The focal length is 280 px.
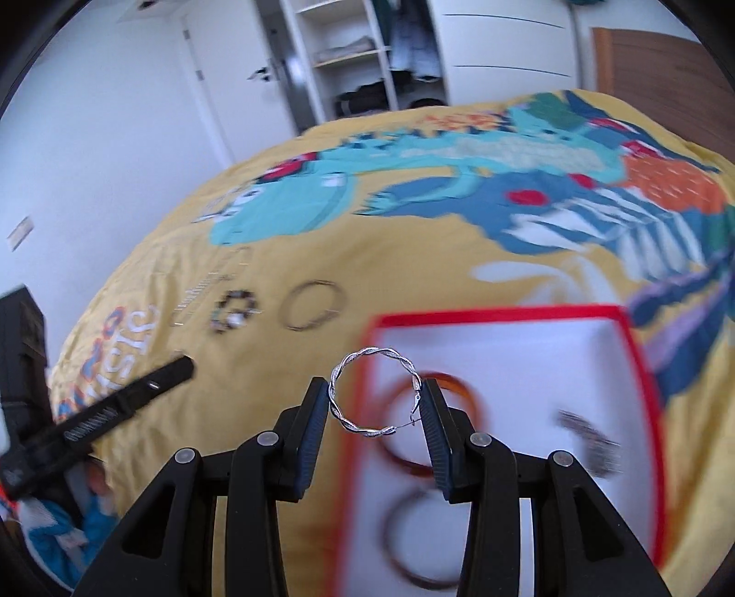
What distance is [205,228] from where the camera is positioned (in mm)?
536

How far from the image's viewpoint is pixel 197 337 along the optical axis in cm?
30.5

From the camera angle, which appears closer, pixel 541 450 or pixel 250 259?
pixel 541 450

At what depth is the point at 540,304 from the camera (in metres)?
0.224

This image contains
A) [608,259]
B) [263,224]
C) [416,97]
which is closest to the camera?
[608,259]

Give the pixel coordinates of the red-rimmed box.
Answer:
[639, 367]

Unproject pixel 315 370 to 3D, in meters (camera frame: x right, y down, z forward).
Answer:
(-0.050, 0.049, 0.237)

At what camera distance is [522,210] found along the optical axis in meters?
0.318

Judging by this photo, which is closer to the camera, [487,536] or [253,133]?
[487,536]

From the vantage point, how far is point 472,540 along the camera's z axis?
0.149 feet

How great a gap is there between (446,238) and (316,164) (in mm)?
465

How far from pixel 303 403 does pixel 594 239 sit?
1.136 feet

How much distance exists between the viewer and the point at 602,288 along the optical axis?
8.41 inches

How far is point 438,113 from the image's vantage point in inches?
32.07

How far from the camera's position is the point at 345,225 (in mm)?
381

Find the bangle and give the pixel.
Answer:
(419,386)

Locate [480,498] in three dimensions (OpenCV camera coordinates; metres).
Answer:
(0.026, 0.046, 0.055)

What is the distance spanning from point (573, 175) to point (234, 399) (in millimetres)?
583

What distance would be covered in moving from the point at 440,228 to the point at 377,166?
0.275 m

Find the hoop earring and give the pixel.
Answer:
(374, 397)
